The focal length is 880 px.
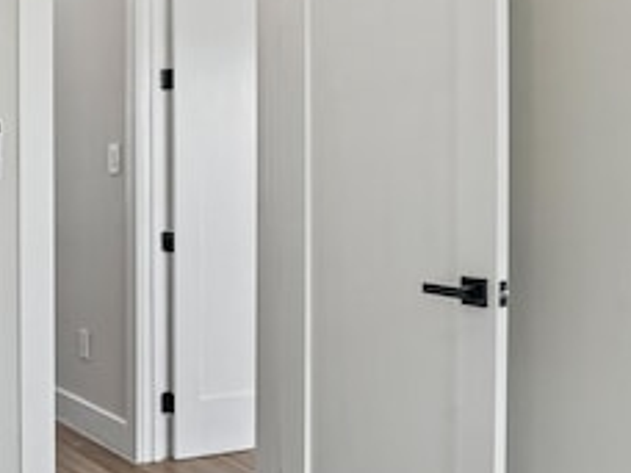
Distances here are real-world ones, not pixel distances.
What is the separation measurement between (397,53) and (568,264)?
63 cm

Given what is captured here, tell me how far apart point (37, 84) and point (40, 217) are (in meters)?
0.33

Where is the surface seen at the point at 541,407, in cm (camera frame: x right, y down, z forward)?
(50, 39, 214)

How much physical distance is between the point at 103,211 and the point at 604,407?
2.35 metres

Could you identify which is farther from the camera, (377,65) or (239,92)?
(239,92)

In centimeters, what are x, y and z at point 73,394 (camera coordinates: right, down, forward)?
(-114, 74, 402)

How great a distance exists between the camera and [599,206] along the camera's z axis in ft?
6.56

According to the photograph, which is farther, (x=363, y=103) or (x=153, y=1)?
(x=153, y=1)

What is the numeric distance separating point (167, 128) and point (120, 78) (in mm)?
314

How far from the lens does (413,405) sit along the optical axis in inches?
87.1

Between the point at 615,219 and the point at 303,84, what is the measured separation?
3.03ft

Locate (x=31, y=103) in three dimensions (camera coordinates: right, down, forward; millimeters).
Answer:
(-695, -326, 2053)

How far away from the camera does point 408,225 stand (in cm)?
220

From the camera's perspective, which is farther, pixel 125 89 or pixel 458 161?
pixel 125 89

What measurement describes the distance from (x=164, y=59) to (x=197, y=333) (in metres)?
1.14

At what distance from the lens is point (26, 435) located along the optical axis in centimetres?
209

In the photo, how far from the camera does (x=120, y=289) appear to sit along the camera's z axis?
3.63 metres

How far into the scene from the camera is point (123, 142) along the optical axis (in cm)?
358

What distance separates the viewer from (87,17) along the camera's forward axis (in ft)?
12.6

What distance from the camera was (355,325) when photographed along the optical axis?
2.37 metres

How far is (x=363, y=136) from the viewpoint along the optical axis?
231cm
